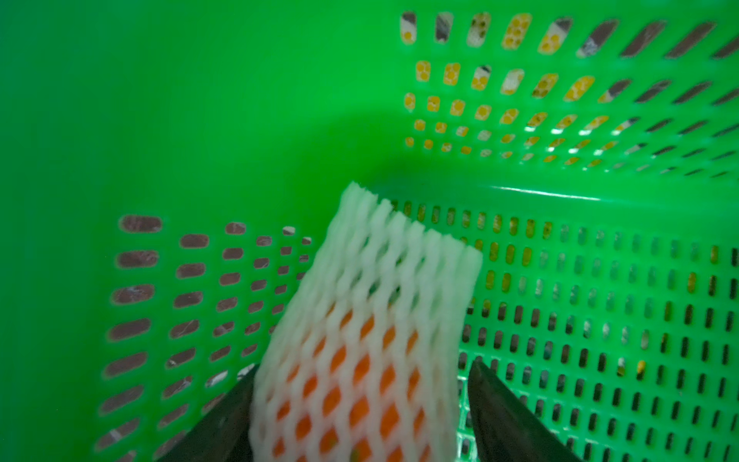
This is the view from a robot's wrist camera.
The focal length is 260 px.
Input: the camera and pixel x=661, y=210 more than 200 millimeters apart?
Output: No.
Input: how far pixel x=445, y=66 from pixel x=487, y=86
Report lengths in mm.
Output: ~14 millimeters.
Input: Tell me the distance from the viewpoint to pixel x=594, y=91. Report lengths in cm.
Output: ~6.7 centimeters.
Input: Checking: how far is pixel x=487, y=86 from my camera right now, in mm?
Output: ~72 millimeters.
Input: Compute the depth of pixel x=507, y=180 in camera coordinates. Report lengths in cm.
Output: ~11.1 centimeters.
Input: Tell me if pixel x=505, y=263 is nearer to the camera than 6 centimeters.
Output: No.
